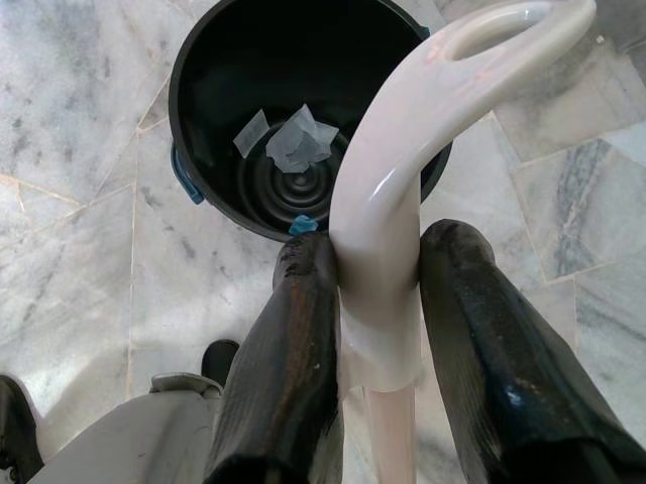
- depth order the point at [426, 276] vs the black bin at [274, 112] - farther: the black bin at [274, 112]
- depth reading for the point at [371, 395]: 129 mm
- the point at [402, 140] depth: 72 mm
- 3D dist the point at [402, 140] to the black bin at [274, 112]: 588 mm
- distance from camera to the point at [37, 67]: 658 mm
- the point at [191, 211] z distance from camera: 655 mm
